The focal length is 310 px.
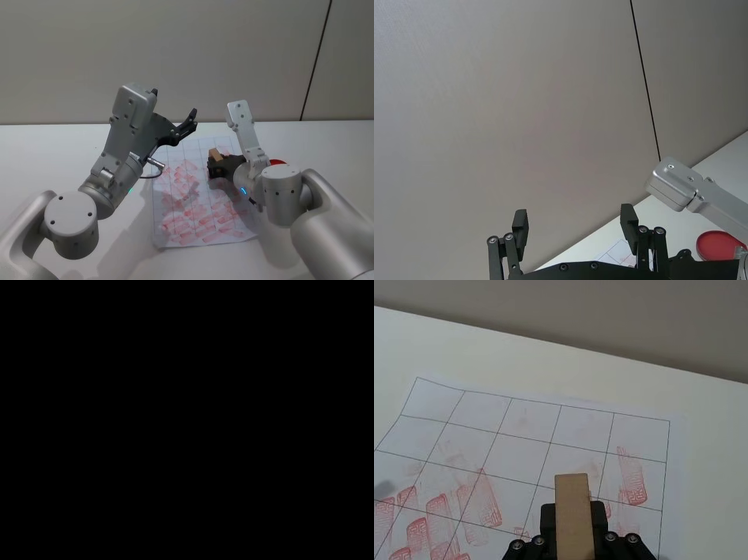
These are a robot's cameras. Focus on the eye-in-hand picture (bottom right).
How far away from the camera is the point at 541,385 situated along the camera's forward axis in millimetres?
229

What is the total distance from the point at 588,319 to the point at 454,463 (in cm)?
14.7

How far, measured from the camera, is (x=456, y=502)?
186 mm

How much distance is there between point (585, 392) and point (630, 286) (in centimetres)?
7.8

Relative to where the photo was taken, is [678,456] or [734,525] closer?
[734,525]

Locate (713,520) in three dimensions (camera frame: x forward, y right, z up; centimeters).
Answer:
(17.3, 8.7, -5.7)

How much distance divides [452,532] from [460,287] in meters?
0.196

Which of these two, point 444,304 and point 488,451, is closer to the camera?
point 488,451

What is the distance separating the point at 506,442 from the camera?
0.205m

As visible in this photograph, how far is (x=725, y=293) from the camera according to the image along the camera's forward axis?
19.7 centimetres

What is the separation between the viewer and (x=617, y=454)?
19.8 centimetres

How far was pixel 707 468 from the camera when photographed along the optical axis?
0.189m

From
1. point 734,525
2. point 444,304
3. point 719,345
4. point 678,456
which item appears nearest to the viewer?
point 734,525

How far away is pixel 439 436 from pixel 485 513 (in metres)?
0.065

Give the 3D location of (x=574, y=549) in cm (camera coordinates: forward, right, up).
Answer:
(14.7, 0.6, -6.3)

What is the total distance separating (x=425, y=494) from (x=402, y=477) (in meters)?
0.021

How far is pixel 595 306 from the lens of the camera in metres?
0.236

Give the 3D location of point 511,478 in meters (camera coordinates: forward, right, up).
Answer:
(0.192, -0.031, -0.036)

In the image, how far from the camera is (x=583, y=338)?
0.857ft

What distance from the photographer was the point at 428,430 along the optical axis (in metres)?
0.215

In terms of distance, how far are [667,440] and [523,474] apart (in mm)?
95

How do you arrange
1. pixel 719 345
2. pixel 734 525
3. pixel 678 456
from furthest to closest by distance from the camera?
pixel 719 345
pixel 678 456
pixel 734 525

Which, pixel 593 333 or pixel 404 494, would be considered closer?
pixel 404 494
